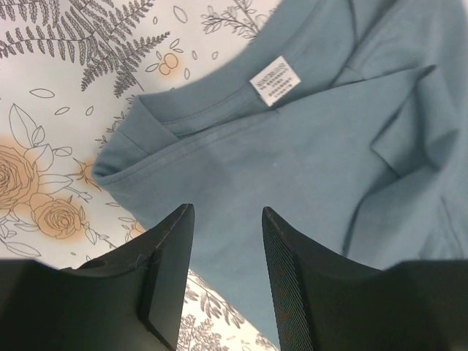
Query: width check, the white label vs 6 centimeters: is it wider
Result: no
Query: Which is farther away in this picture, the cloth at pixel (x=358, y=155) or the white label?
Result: The cloth is further away.
